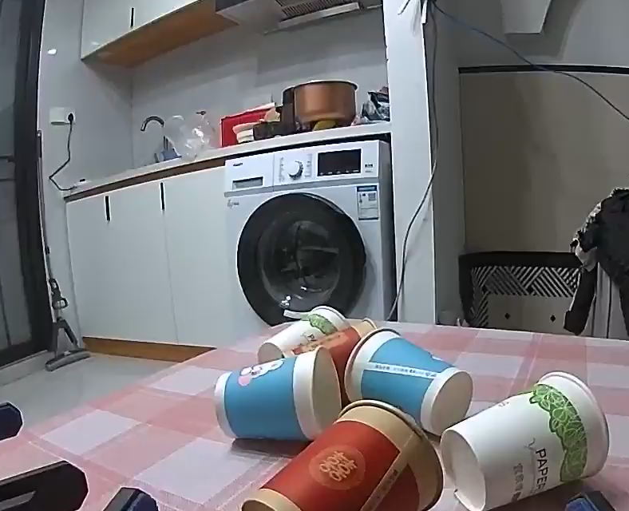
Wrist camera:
How far is the surface at [128, 347] to the surface at [155, 200]? Measure in m. Answer in JSON.
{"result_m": 0.83}
Give me the depth of the surface at [49, 44]. Measure in m. Answer in JSON.
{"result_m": 2.51}
Tell me if the surface at [155, 200] is nearer to the camera than 3 m. Answer in JSON.
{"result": true}
Work out how much farther the surface at [213, 54] lies from the camera than the surface at [578, 115] does. Measure in m. Answer in JSON.
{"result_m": 0.81}
